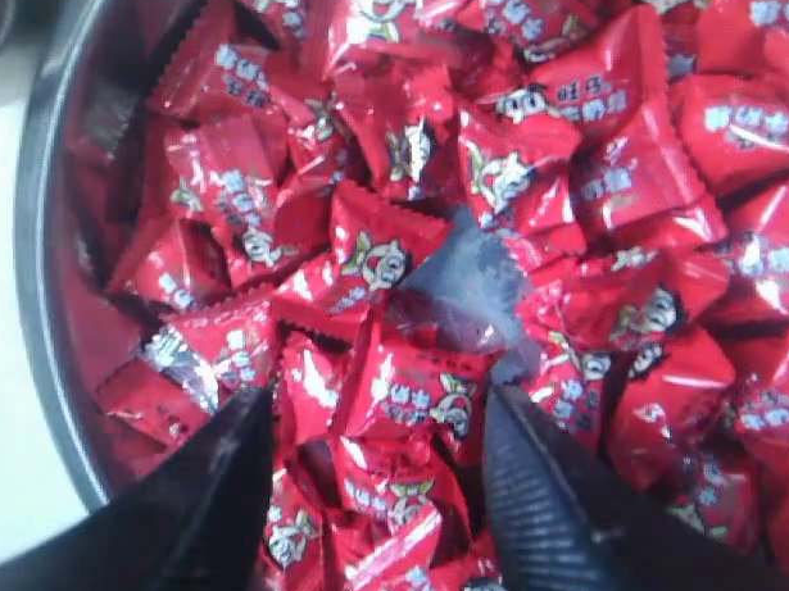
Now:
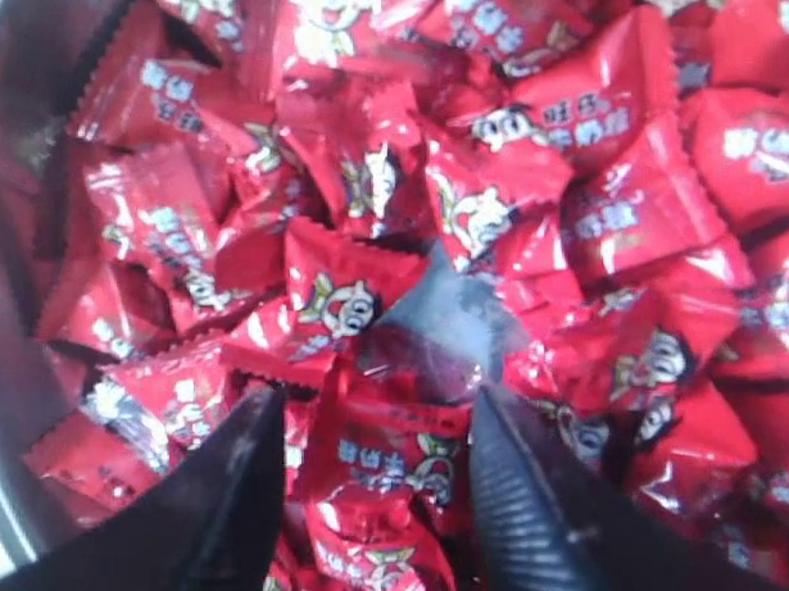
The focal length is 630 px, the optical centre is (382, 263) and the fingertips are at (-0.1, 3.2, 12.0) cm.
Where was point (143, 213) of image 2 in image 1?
[214, 175]
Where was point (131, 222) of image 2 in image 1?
[203, 183]
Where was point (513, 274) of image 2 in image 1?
[528, 230]
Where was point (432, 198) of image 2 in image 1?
[463, 163]
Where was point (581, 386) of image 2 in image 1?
[588, 325]
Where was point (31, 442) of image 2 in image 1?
[99, 384]
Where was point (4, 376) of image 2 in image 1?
[79, 323]
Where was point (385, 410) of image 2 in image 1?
[412, 355]
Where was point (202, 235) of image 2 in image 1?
[263, 195]
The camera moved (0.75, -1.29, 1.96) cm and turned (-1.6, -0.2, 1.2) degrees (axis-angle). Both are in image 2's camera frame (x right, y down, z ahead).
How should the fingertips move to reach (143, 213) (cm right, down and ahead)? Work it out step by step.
Same point in image 1: (214, 175)
Lens distortion: small
Without the rotation = (214, 175) rotated by (1.6, 0.2, -1.2) degrees = (214, 161)
Parallax in x = 214 - 143 = 71 px
Pixels from centre = 214 - 382 = -168 px
Depth = (focal length * move right - pixels from centre * move ahead) / parallax = (630 * 0.75 - (-168) * 1.96) / 71 = (472.5 - (-329.28)) / 71 = 801.78 / 71 = 11.3 cm
Right of the camera = (x - centre x) * depth / focal length = (143 - 382) * 11.3 / 630 = -4.3 cm
Down from the camera = (y - centre y) * depth / focal length = (213 - 263) * 11.3 / 630 = -0.9 cm
Offset = (right, down, depth) - fingertips = (-4.3, -0.9, 11.3) - (-0.1, 3.2, 12.0) = (-4.2, -4.1, -0.7) cm
If I closed now, would that point be between the fingertips? no
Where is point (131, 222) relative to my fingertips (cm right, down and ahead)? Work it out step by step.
Same point in image 1: (203, 183)
Lens distortion: small
Without the rotation = (203, 183) rotated by (1.6, 0.2, -1.2) degrees = (203, 169)
Parallax in x = 203 - 131 = 72 px
Pixels from centre = 203 - 382 = -179 px
Depth = (focal length * move right - pixels from centre * move ahead) / parallax = (630 * 0.75 - (-179) * 1.96) / 72 = (472.5 - (-350.84)) / 72 = 823.34 / 72 = 11.4 cm
Right of the camera = (x - centre x) * depth / focal length = (131 - 382) * 11.4 / 630 = -4.5 cm
Down from the camera = (y - centre y) * depth / focal length = (222 - 263) * 11.4 / 630 = -0.7 cm
Offset = (right, down, depth) - fingertips = (-4.5, -0.7, 11.4) - (-0.1, 3.2, 12.0) = (-4.4, -3.9, -0.6) cm
If I closed now, would that point be between the fingertips? no
